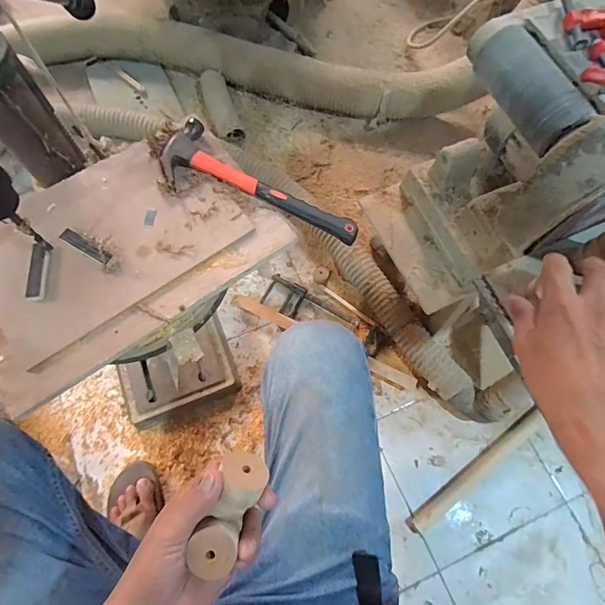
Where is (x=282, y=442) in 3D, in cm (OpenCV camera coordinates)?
(-2.2, 15.4, 45.6)

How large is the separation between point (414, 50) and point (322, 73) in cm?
36.1

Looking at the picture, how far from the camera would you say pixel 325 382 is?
1.461 ft

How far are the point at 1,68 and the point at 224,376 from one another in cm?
62.2

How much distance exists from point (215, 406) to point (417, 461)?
440mm

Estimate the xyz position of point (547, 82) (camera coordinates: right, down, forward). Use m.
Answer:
(0.293, -0.263, 0.496)

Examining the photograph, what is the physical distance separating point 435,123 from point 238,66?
1.866ft

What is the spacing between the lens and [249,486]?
316 millimetres

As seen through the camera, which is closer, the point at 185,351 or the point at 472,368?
the point at 185,351

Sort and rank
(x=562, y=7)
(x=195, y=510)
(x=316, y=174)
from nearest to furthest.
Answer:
(x=195, y=510), (x=562, y=7), (x=316, y=174)

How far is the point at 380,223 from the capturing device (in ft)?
2.550

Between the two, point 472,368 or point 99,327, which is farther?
point 472,368

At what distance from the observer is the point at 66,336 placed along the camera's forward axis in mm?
462

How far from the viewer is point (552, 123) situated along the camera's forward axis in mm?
487

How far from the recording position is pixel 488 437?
0.880 m

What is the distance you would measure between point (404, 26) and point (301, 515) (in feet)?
4.728

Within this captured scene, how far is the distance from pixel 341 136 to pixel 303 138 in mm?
106

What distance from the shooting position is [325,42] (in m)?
1.266

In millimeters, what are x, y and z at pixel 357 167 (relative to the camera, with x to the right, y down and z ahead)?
(149, -367, 1127)

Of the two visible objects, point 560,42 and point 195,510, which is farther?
point 560,42

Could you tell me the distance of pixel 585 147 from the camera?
395 millimetres

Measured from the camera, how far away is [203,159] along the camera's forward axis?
534 mm

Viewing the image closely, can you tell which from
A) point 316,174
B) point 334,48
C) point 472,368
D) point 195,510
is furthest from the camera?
point 334,48
